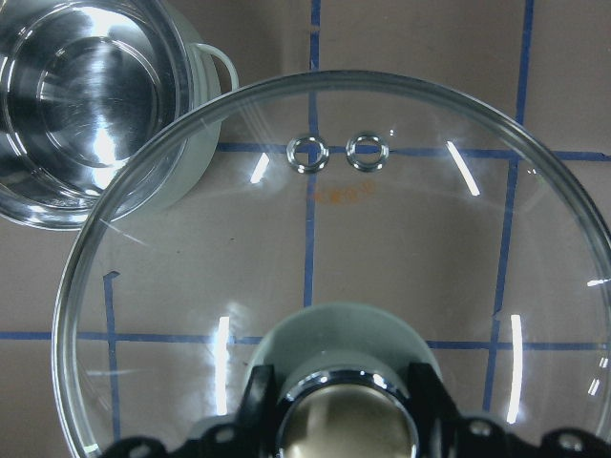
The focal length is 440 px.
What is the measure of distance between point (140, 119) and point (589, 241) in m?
0.416

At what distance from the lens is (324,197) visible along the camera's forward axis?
520mm

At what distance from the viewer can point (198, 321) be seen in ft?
1.786

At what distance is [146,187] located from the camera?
0.390 metres

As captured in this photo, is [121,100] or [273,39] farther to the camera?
[273,39]

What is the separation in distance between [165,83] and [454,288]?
40.1 centimetres

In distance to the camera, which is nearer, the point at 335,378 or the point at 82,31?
the point at 335,378

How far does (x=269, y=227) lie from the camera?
52.6cm

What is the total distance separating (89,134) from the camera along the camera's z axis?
464 millimetres

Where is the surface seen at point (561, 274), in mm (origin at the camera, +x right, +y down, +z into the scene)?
(297, 57, 522)

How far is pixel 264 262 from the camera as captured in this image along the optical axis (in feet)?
1.750

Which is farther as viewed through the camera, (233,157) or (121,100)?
(233,157)

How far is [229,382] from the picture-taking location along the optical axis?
555 mm

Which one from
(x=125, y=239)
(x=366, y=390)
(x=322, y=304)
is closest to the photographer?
(x=366, y=390)

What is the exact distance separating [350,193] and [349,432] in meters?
0.409

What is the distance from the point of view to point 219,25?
0.487m

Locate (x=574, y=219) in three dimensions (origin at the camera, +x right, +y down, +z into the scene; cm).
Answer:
(12.4, -0.3, 20.8)

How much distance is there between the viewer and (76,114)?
0.461m

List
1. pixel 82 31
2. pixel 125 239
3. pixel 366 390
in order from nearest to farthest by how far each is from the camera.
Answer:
1. pixel 366 390
2. pixel 82 31
3. pixel 125 239

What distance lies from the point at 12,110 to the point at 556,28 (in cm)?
58.6

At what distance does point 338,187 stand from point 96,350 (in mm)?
361

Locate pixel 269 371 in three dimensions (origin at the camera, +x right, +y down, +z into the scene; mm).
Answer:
(-13, 47, 142)

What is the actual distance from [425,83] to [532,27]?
0.379 metres
